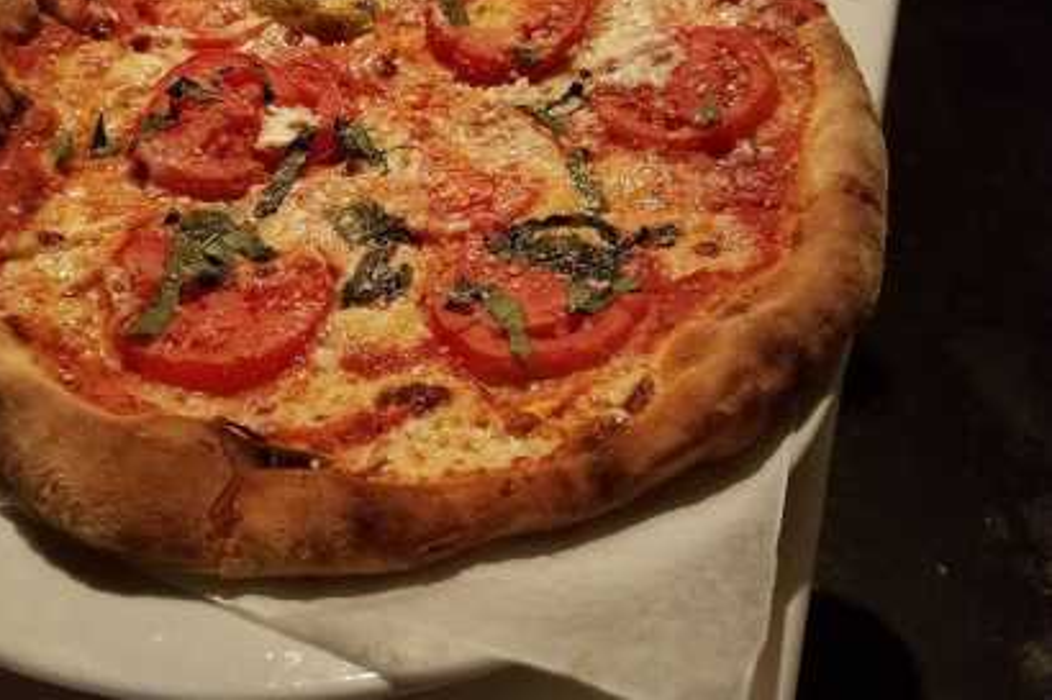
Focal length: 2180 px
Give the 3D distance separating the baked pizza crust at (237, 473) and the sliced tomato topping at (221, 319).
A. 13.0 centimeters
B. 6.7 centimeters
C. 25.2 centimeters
B
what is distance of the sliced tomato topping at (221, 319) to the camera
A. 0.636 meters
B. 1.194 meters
A
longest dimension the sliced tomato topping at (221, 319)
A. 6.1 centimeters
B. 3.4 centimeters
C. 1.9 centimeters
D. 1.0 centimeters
A
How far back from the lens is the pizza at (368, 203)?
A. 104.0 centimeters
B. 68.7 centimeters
B
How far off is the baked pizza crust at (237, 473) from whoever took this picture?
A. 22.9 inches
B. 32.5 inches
A
